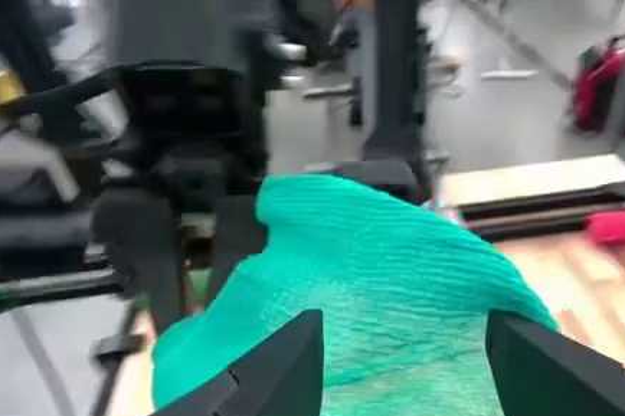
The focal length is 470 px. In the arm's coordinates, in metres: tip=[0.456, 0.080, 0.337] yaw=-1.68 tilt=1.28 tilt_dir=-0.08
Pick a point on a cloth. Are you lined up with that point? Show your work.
Cloth: at (415, 321)
Going straight down, the gripper lands at: (411, 399)
Gap right in the image ≈ 0.003 m
Gap up in the image ≈ 0.013 m
Image right, in the arm's axes = (cos(yaw), sin(yaw)) = (cos(-1.68), sin(-1.68)) = (-0.109, -0.994)
Image up, in the arm's axes = (-sin(yaw), cos(yaw)) = (0.994, -0.109)
Move = gap right × image right + gap up × image up = 0.003 × (-0.109, -0.994) + 0.013 × (0.994, -0.109) = (0.013, -0.004) m
Goal = tip + move = (0.456, 0.080) + (0.013, -0.004) = (0.469, 0.076) m
Length of the move = √(0.013² + (-0.004)²) = 0.014 m
Lined up (within 0.02 m)? 0.014 < 0.02, so yes
